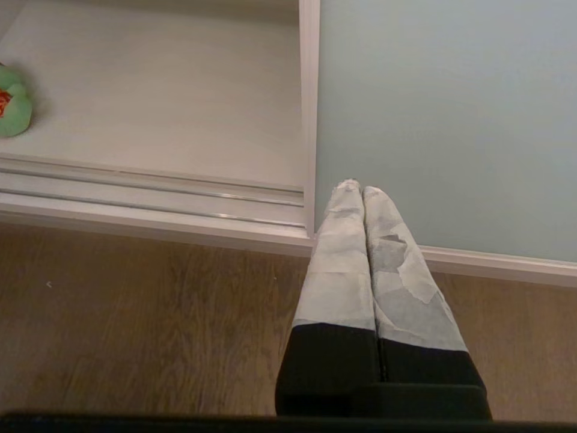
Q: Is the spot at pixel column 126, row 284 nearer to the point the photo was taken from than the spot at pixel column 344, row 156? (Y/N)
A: N.
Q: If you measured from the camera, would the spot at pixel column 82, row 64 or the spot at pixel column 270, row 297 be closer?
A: Going with the spot at pixel column 270, row 297.
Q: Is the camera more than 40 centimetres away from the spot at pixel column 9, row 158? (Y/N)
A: Y.
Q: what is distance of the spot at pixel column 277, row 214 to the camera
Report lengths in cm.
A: It's about 71.5 centimetres away.
